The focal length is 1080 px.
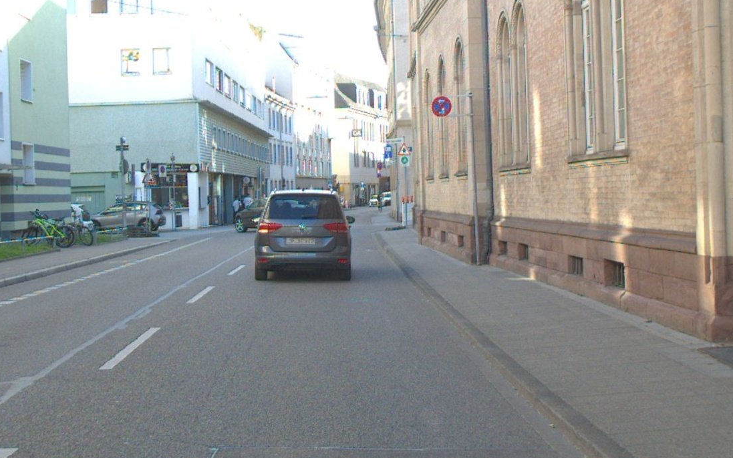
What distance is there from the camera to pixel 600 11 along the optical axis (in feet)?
45.3

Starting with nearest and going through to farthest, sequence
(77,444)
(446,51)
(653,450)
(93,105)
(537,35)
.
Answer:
(653,450), (77,444), (537,35), (446,51), (93,105)

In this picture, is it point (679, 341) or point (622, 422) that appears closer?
point (622, 422)

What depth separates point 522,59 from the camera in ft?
62.8

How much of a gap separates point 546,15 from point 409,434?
35.5 ft

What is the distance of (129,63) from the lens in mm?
58040

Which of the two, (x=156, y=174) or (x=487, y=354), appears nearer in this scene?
(x=487, y=354)

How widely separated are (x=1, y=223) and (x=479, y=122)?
63.8ft

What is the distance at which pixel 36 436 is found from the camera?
6.81 meters

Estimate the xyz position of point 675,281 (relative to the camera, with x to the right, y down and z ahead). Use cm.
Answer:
(313, 50, 1111)

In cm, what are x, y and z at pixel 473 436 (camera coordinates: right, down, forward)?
(68, 127, 701)

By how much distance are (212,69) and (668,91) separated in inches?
2102

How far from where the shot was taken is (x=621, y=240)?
12.9m

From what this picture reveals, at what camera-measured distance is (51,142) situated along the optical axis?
129 feet

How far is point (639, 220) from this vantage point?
41.0ft

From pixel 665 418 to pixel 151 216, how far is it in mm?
41040

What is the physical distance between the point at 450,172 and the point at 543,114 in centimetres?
866

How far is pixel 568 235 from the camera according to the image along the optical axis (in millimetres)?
15427

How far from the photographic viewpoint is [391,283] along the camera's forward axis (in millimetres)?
18826

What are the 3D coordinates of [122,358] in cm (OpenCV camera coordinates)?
(-229, 115, 1010)

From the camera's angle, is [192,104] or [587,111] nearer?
[587,111]

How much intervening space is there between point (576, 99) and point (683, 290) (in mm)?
4898

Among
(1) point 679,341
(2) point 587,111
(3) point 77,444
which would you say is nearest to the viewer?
(3) point 77,444
